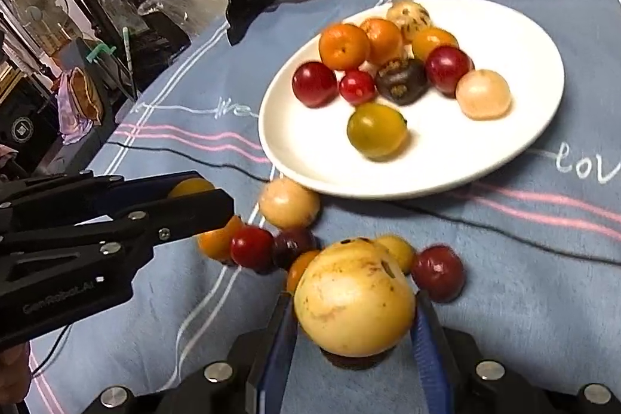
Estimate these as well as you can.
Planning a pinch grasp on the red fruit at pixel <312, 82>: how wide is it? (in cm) 4.2 centimetres wide.
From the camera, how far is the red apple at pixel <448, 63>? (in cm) I'd say 25.7 centimetres.
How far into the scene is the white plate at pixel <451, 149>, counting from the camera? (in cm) 25.2 centimetres.
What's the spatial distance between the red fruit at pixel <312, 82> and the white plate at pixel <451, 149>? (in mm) It comes to 138 millimetres.
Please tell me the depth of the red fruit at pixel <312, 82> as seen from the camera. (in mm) Roughly 308 millimetres.
